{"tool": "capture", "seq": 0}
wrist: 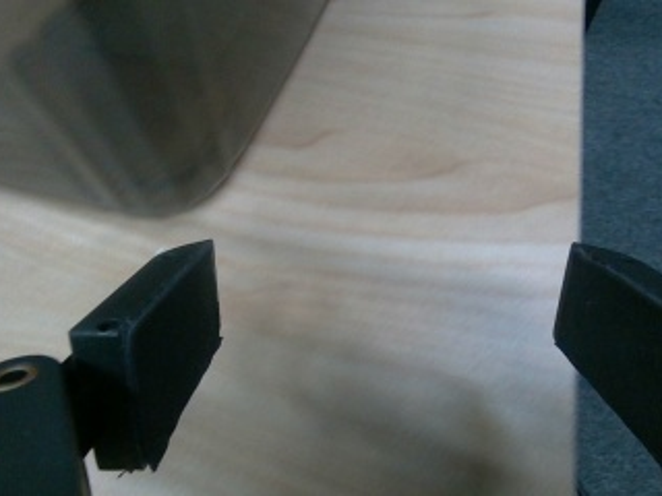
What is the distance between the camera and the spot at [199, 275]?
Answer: Estimated at 8 centimeters.
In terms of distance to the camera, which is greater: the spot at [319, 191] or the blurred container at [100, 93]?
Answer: That would be the spot at [319, 191].
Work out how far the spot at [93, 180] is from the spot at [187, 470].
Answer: About 9 centimeters, straight-line.
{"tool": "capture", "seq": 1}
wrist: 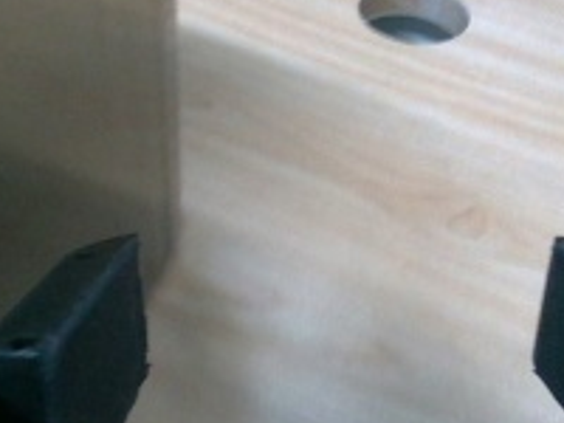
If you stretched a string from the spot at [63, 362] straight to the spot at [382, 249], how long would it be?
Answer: Best guess: 14 centimeters.
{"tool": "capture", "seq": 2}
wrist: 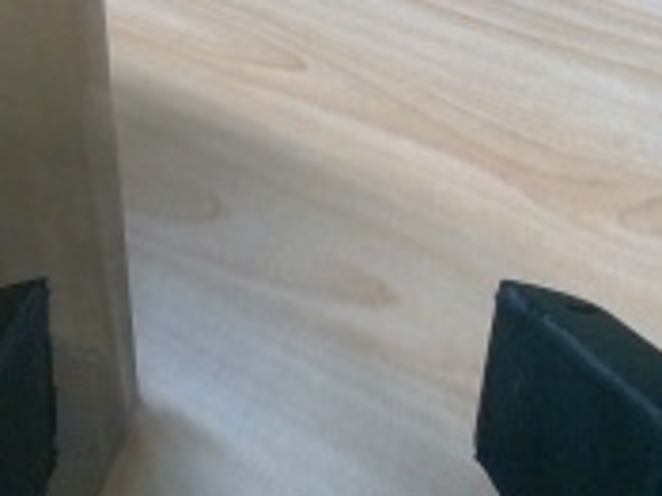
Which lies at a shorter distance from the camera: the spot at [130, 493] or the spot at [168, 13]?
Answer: The spot at [130, 493], I think.
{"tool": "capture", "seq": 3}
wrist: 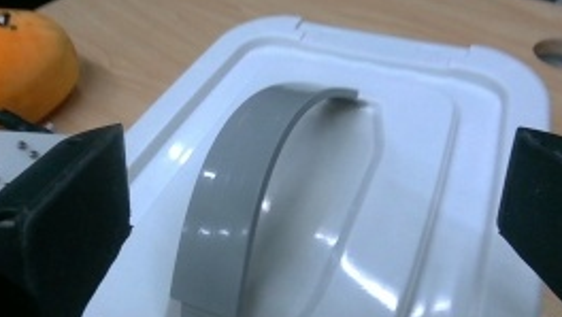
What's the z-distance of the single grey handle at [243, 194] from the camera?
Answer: The depth is 14 centimeters.
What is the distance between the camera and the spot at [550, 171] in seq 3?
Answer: I'd estimate 8 centimeters.
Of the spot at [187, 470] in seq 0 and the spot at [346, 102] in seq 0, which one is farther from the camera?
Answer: The spot at [346, 102] in seq 0 is farther.
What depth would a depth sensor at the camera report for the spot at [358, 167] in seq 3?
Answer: 19 centimeters.
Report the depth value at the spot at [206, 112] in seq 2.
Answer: Maybe 24 centimeters.
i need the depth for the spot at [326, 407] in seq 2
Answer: Close to 18 centimeters.
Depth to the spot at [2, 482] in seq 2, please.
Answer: About 8 centimeters from the camera.
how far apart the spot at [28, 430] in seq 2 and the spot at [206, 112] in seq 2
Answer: Around 17 centimeters.
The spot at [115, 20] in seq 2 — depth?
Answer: The spot at [115, 20] in seq 2 sits about 27 centimeters away.
